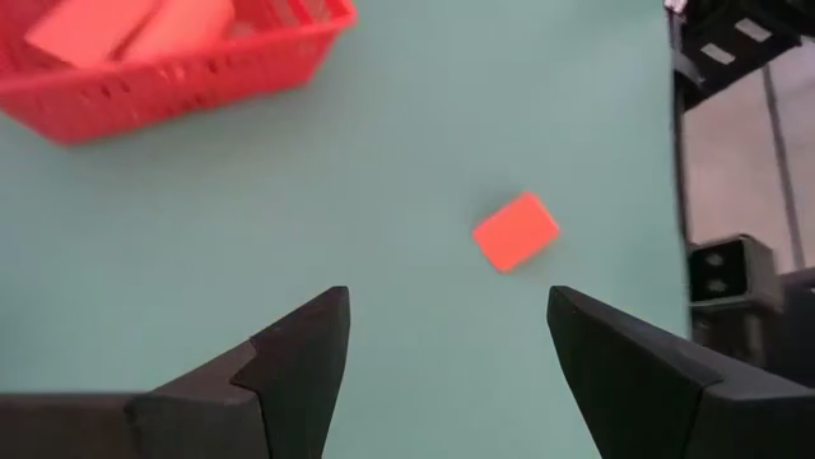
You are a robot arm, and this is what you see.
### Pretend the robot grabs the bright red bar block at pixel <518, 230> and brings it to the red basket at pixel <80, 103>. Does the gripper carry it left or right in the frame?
left

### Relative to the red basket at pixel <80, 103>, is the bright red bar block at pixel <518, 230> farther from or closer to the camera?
farther

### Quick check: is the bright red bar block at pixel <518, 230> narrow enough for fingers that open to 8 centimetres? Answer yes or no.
Yes.

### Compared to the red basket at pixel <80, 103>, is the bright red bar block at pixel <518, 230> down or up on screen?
down

